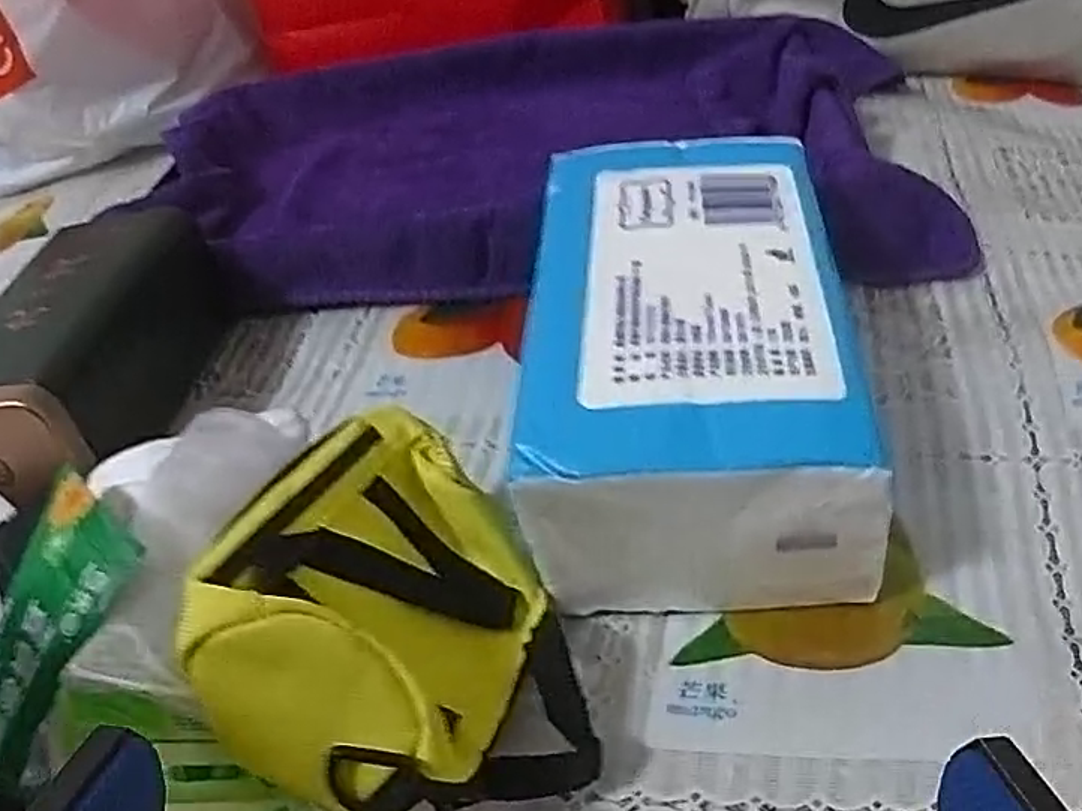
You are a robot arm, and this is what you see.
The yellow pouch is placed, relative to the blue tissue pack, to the left in this shot.
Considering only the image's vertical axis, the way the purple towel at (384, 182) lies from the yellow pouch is up.
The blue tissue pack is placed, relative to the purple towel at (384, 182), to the right in this shot.
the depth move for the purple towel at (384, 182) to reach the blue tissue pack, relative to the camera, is closer
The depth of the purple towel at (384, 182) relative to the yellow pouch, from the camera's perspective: farther.
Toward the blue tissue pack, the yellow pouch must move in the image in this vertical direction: up.
